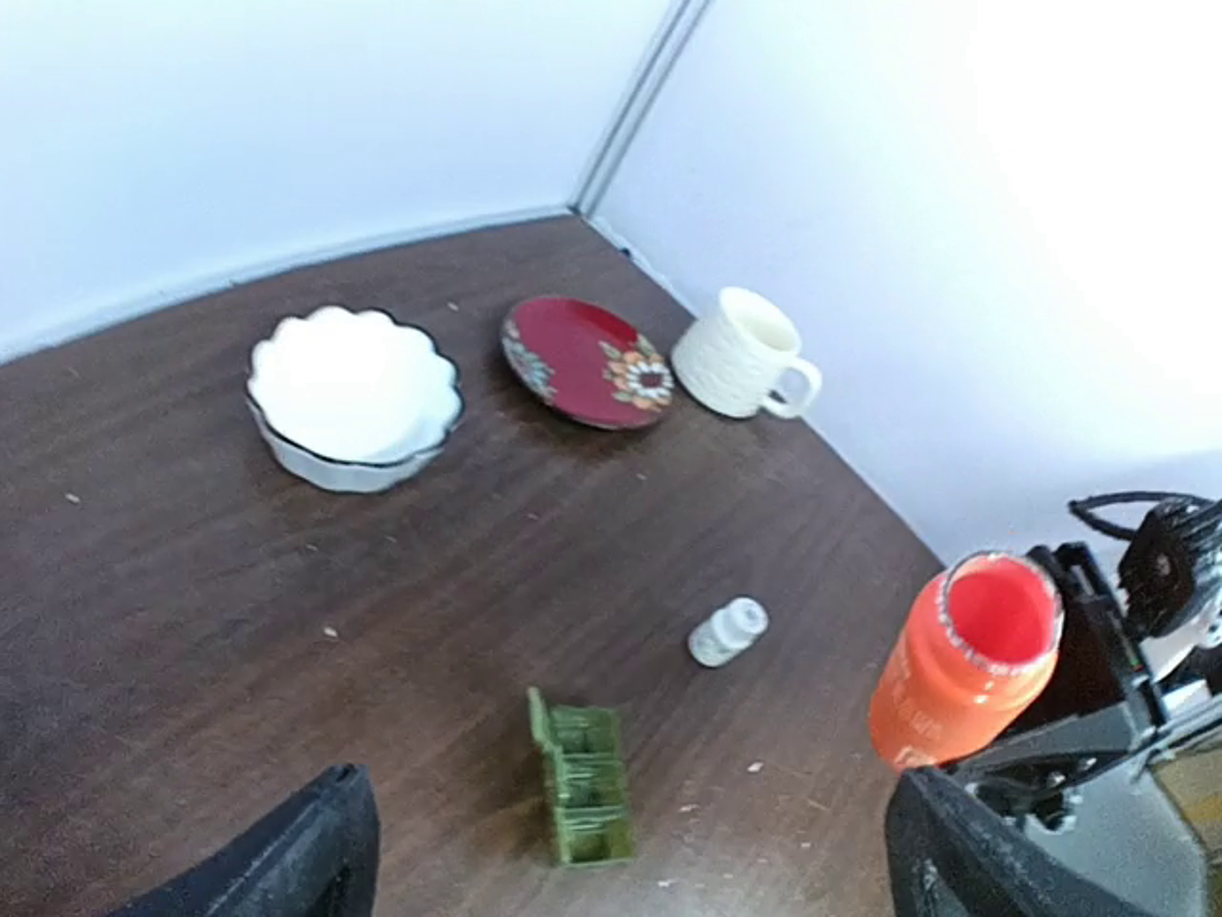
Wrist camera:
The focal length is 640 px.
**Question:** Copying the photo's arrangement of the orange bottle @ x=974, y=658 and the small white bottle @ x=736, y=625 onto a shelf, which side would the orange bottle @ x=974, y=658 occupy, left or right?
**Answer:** Right.

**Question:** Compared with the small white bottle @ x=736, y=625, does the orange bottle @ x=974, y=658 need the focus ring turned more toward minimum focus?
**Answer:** Yes.

